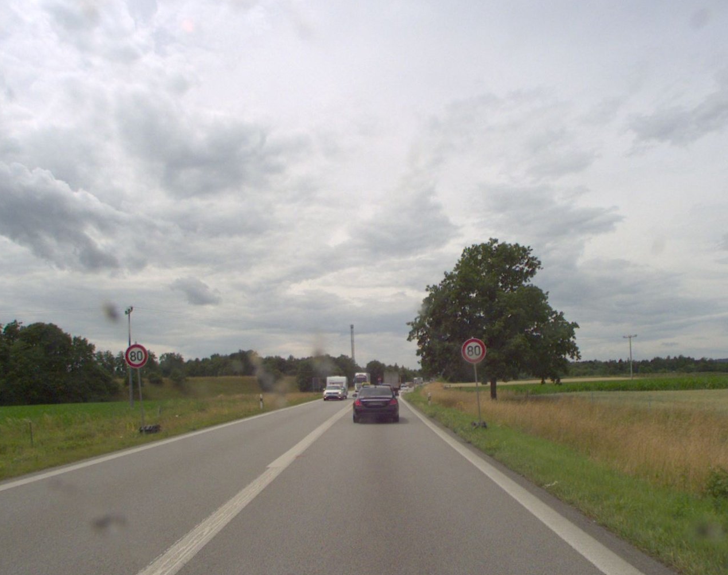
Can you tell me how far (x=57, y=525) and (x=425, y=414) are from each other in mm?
22287

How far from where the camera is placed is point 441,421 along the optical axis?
69.8ft

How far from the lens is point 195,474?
9198 millimetres

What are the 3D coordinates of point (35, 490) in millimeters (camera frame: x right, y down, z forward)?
(-4968, 3014, 8027)

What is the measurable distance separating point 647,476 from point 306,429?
11661 millimetres

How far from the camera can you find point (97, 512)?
652cm

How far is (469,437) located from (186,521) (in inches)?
384

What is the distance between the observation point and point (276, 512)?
6.41 meters

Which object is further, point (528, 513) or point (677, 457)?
point (677, 457)

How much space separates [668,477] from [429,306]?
31691 millimetres

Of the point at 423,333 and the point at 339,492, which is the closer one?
the point at 339,492

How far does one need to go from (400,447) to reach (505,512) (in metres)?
6.76

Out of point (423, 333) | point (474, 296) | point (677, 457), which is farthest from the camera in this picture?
point (423, 333)

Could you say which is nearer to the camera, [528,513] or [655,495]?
[528,513]

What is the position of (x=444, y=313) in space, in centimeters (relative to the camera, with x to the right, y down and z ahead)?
(570, 185, 3936)

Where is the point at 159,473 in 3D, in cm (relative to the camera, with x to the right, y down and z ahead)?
(-361, 323, 942)

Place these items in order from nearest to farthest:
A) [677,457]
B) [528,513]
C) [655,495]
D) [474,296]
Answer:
[528,513], [655,495], [677,457], [474,296]

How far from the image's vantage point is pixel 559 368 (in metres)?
38.3

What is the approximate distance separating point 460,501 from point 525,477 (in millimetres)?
2105

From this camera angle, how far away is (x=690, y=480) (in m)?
8.15

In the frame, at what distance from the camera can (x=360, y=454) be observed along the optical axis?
11552 mm

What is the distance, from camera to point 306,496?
7.23 metres

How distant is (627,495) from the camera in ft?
22.3
